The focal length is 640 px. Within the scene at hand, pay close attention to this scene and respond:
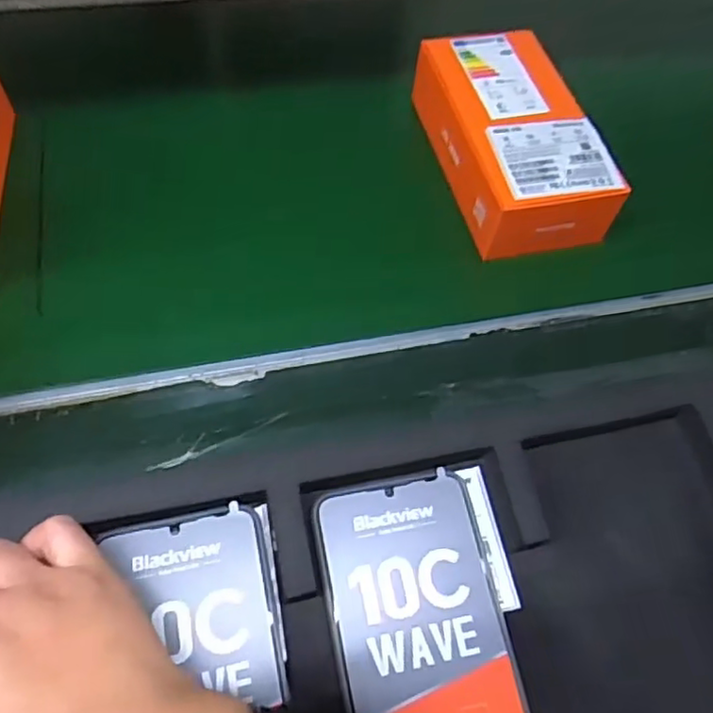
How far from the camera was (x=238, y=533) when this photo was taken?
12.01 inches

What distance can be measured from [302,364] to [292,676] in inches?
7.53

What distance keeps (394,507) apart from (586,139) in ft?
1.067

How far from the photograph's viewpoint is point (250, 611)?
0.292 m

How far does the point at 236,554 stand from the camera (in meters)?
0.301

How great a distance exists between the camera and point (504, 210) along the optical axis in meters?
0.441

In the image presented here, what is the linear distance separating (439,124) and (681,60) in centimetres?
48.5

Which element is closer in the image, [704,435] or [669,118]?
[704,435]

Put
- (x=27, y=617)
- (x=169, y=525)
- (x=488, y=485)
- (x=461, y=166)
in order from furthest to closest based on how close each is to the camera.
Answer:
(x=461, y=166)
(x=488, y=485)
(x=169, y=525)
(x=27, y=617)

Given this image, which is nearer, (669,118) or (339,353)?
(339,353)

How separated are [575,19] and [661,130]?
9.58 inches

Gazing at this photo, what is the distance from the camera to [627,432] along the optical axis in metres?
0.356

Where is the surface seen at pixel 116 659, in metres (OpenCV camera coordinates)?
(-0.083, 0.105, 0.223)

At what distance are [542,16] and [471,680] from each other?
40.34 inches

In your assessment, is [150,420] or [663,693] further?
[150,420]

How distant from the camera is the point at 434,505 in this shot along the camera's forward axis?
32.1 centimetres

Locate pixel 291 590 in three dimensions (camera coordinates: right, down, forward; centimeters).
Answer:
(-3.0, 10.7, 29.4)

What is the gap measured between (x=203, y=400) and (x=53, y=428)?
88mm

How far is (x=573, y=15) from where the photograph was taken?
0.966 meters

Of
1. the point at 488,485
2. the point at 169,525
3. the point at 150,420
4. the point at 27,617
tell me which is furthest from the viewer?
the point at 150,420

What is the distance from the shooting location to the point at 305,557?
0.977 ft

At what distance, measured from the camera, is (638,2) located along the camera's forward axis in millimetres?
861

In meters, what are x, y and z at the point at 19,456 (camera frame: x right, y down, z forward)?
(-0.196, 0.059, 0.374)
